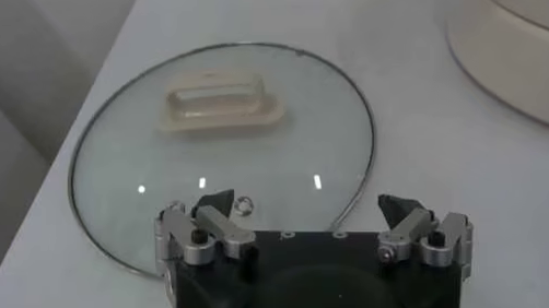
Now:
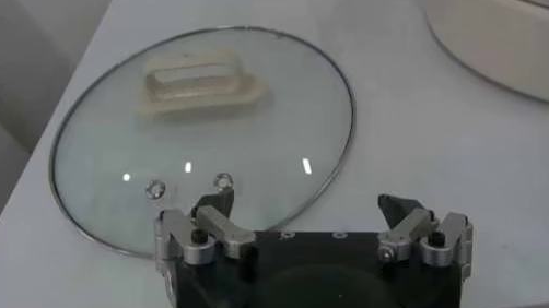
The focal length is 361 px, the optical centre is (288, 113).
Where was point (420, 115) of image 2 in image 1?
[441, 141]
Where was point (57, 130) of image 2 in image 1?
[76, 142]
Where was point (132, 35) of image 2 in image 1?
[152, 47]
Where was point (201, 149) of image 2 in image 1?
[219, 166]
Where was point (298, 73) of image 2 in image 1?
[317, 93]
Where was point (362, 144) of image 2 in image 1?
[382, 169]
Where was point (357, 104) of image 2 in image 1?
[376, 127]
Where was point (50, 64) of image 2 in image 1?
[68, 70]
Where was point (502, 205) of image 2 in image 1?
[526, 240]
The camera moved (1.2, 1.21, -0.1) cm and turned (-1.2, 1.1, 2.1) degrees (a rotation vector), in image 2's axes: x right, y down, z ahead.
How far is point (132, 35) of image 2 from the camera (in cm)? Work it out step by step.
Match in image 1: (152, 47)
Lens distortion: small
Corrected for the turn = (152, 47) rotated by (1.2, -1.1, -2.1) degrees = (141, 44)
Parallax in x = 141 - 132 = 9 px, too small to triangulate
Depth by eye ~ 46.7 cm
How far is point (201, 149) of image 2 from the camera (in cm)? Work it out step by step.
Match in image 1: (219, 166)
Lens distortion: small
Corrected for the turn = (219, 166) rotated by (1.2, -1.1, -2.1) degrees = (214, 161)
Parallax in x = 214 - 201 = 13 px
Pixels from centre = 214 - 288 = -74 px
Depth = (focal length * move right - pixels from centre * move ahead) / parallax = (361 * 1.2 - (-74) * (-0.1)) / 13 = (433.2 - 7.4) / 13 = 425.8 / 13 = 32.8 cm
